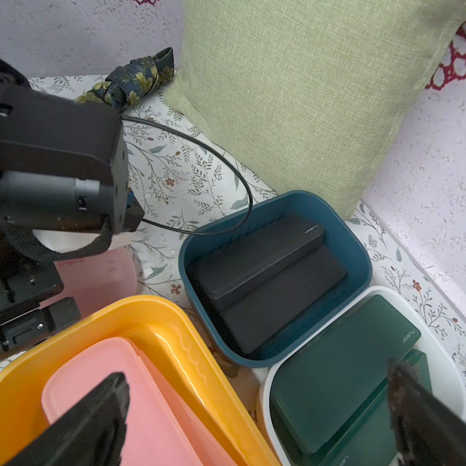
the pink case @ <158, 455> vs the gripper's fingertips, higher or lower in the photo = lower
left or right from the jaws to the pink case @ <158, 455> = left
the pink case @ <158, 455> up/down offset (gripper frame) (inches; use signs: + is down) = 6.0
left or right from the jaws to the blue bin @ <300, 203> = right
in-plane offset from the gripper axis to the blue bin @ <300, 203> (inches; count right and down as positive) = (2.5, 2.3)
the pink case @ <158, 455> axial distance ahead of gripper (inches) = 2.2
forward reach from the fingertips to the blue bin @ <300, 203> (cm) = 34.1
